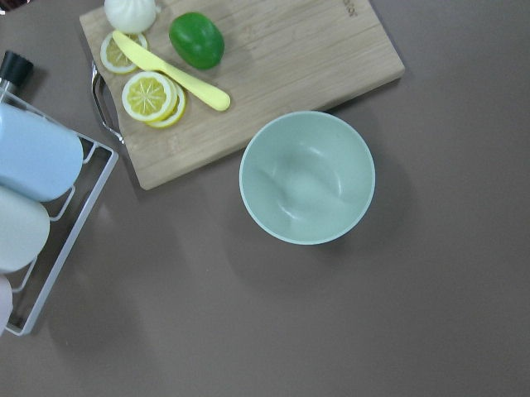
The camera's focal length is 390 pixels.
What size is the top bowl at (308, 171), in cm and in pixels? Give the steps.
Physical span: about 13.6 cm
Edges: (239, 177), (374, 177)
Span in pixels = 374 - 239 = 135 px
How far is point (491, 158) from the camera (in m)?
0.425
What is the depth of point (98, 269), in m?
0.439
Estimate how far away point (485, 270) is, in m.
0.405
